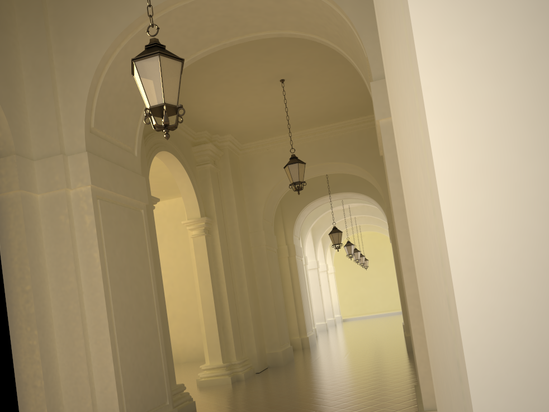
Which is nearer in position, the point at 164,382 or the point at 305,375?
the point at 164,382

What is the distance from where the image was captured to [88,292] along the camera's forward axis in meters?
6.07

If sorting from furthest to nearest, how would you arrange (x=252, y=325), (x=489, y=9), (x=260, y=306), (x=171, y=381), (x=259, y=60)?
(x=260, y=306)
(x=252, y=325)
(x=259, y=60)
(x=171, y=381)
(x=489, y=9)

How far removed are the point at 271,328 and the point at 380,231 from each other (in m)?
22.0

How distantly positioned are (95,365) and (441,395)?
208 inches

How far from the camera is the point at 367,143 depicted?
46.6 ft

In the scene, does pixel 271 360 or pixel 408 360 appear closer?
pixel 408 360

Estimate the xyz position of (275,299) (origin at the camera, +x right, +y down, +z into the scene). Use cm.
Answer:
(3, 277, 1438)

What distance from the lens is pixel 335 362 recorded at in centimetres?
1282

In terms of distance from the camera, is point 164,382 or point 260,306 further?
point 260,306

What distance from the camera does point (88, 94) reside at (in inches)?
256

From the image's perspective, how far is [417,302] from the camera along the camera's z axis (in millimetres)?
5108

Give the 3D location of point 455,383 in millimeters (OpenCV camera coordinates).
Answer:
(413, 401, 1068)

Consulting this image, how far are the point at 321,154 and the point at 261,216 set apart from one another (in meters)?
2.47

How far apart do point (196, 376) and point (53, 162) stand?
9559 millimetres

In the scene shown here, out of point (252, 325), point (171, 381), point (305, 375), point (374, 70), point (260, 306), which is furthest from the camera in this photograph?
point (260, 306)

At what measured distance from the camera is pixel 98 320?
5974mm

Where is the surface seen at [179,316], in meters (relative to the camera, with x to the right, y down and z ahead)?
(-3.88, 4.47, 19.46)

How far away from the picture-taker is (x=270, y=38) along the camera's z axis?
377 inches

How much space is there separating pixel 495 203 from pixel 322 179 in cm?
1818

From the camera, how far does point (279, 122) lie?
13645 mm

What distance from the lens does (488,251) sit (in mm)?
855

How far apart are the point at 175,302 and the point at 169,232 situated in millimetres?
2853
